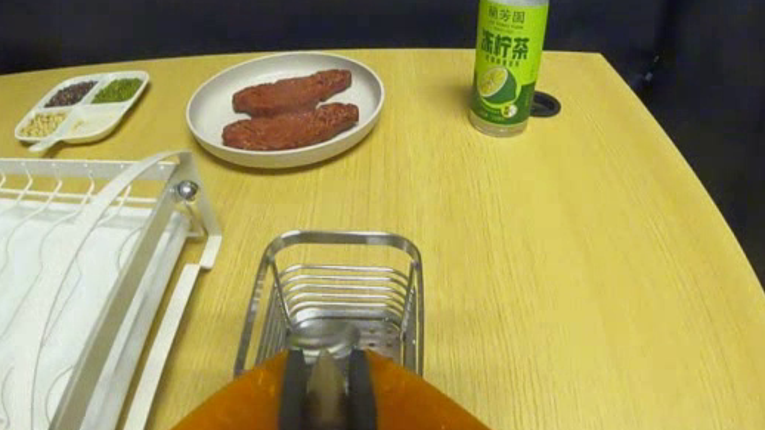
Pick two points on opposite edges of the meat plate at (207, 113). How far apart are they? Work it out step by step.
Real size ≈ 20.1 cm
Edges: (186, 110), (380, 110)
Apparent size = 380 - 186 = 194 px
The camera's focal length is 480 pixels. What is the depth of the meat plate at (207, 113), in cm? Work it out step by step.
Distance = focal length * real size / apparent size = 480 * 20.1 / 194 = 49.7 cm
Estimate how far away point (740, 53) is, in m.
0.566
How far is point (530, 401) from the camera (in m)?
0.231
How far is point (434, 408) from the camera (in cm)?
10.4
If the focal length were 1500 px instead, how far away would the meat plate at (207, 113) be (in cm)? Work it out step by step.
Distance = focal length * real size / apparent size = 1500 * 20.1 / 194 = 155.4 cm
